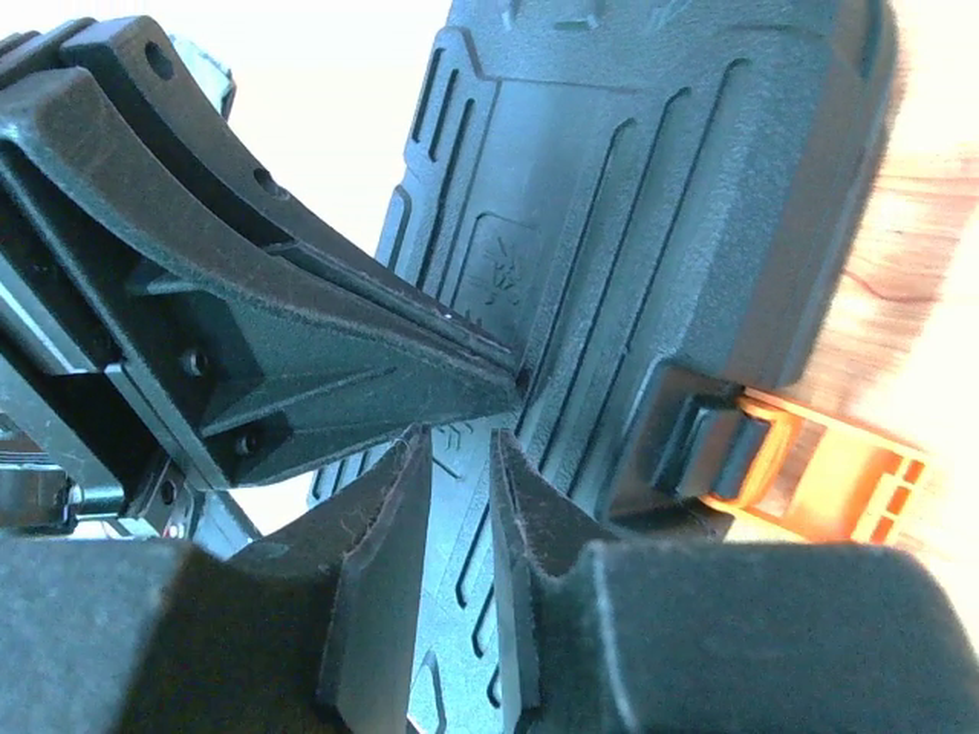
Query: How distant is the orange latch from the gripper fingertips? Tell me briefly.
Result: About 110 mm.
